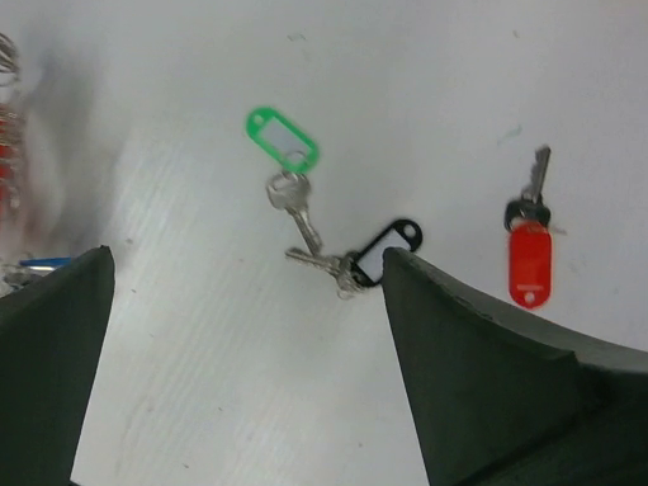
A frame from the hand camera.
After a horizontal flip of the picture, which one should I tell a viewer is the rightmost, the green-tagged key at (269, 128) or the bare silver key at (530, 193)?
Answer: The green-tagged key.
If the gripper swept sideways toward the red tag at (530, 240), which of its sides, left or right, would the gripper reach last, as seen from the camera?
Answer: Right.
Which object has less sideways clearance from the picture's left border, the green-tagged key at (269, 128) or the red tag at (530, 240)?
Answer: The green-tagged key.
